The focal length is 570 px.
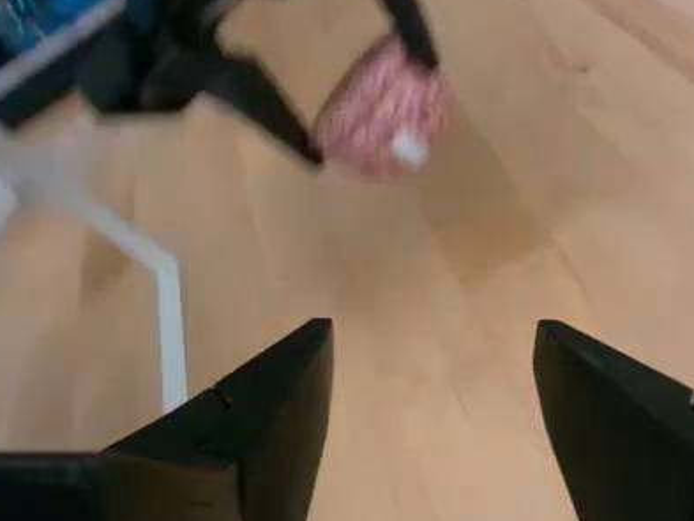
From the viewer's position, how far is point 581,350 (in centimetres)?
8.8

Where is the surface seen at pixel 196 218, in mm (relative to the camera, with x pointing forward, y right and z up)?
(390, -100, 29)

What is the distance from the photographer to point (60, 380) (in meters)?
0.367

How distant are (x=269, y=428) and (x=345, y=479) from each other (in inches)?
7.60

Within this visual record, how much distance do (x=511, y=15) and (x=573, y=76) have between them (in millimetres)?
78

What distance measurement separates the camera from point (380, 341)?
0.895 feet

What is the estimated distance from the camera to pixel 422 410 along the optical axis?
0.245 m

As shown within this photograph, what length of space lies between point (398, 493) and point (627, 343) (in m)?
0.109

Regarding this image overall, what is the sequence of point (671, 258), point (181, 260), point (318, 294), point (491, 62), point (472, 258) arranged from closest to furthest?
point (671, 258) < point (472, 258) < point (318, 294) < point (491, 62) < point (181, 260)

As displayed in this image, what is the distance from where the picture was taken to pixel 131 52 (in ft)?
0.819

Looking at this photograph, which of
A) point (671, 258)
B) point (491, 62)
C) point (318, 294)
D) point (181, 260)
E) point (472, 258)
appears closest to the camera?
point (671, 258)

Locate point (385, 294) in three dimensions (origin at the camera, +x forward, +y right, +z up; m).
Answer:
(0.285, 0.020, -0.017)

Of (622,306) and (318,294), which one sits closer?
(622,306)

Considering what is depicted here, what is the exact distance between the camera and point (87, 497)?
37mm

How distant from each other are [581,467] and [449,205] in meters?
0.220

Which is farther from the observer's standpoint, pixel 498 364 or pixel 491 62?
pixel 491 62

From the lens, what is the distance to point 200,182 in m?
0.411

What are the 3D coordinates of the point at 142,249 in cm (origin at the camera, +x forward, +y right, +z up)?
(34.7, -12.1, 0.6)

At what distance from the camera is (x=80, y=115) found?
56.6 centimetres

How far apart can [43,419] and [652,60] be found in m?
0.400

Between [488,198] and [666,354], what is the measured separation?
0.113m

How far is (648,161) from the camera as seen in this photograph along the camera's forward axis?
0.256 m

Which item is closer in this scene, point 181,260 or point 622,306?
point 622,306
